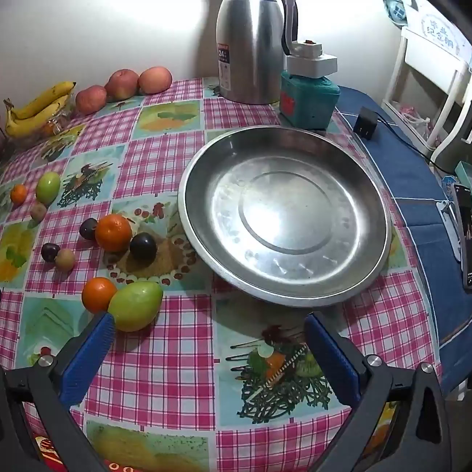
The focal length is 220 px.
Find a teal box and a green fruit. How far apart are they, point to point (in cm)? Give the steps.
Teal box: pixel (309, 100), depth ≈ 24.6 cm
Green fruit: pixel (133, 307), depth ≈ 17.0 cm
Gap across the image ≈ 33.4 cm
Depth gap = 24.6 - 17.0 = 7.6 cm
Total distance = √(gap across the image² + depth gap²) = √(33.4² + 7.6²) = 34.3 cm
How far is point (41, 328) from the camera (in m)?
0.193
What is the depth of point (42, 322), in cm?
19.6
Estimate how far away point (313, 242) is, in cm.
21.5
